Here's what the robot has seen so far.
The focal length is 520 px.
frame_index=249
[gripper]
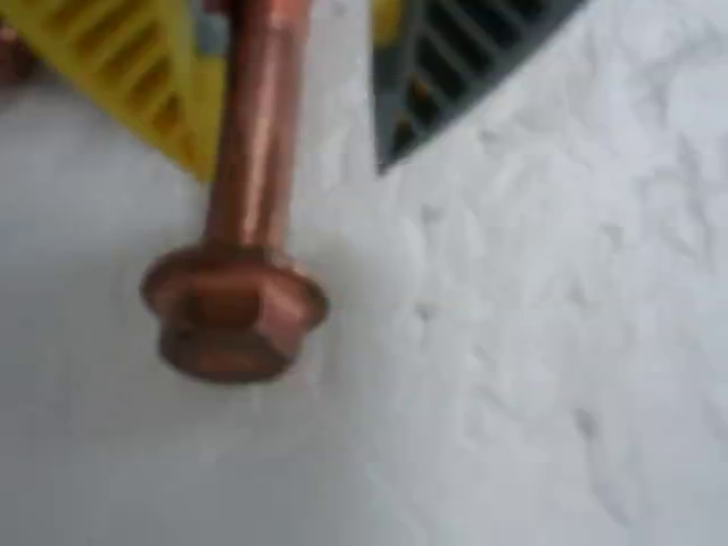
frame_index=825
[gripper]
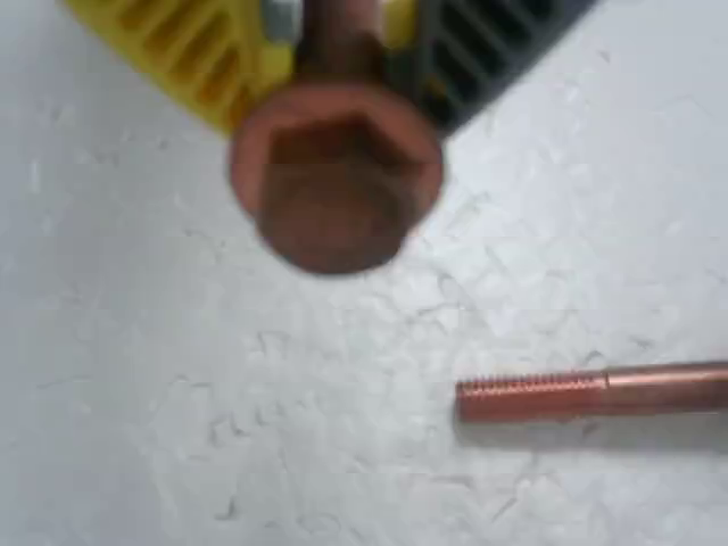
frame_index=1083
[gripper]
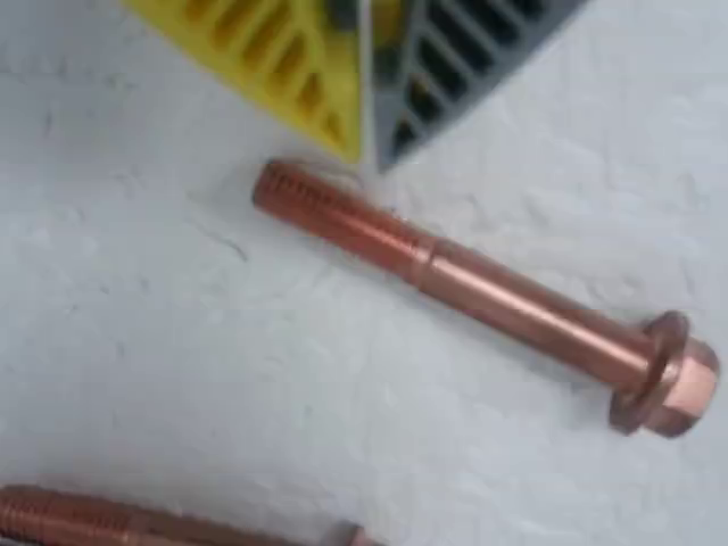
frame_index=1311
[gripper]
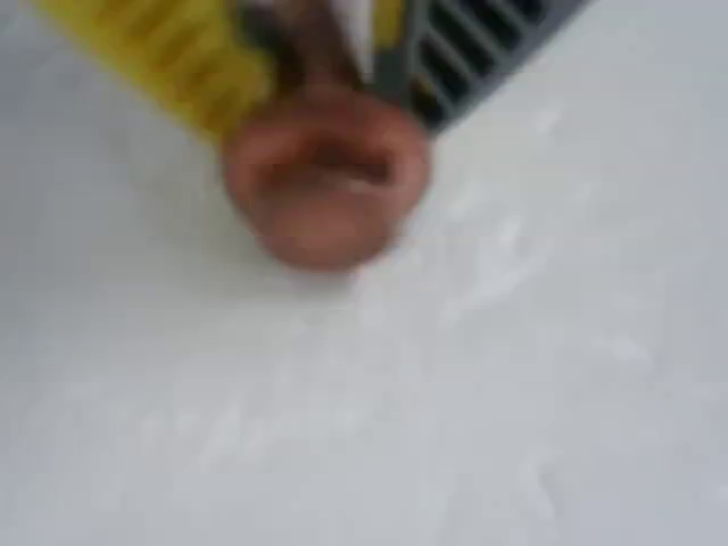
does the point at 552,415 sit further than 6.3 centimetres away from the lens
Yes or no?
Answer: yes
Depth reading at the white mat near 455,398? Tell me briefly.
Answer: Maybe 13.4 centimetres.
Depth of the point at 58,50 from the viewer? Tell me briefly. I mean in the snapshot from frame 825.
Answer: Its depth is about 20.9 centimetres.
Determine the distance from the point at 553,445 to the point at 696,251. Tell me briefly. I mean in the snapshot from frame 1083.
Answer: Around 6.6 centimetres.
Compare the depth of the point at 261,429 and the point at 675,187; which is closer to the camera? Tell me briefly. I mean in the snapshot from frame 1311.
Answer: The point at 675,187 is closer.
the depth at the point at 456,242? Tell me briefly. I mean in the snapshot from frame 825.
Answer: The camera is 21.9 centimetres from the point at 456,242.
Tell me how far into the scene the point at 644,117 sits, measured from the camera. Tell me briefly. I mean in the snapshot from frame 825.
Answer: Roughly 20.1 centimetres.
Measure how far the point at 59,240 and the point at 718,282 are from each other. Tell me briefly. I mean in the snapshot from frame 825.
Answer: ~28.5 centimetres
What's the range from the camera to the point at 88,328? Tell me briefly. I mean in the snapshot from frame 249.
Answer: Roughly 13.4 centimetres from the viewpoint.
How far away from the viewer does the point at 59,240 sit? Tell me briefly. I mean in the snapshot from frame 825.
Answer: It's about 23.1 centimetres away.
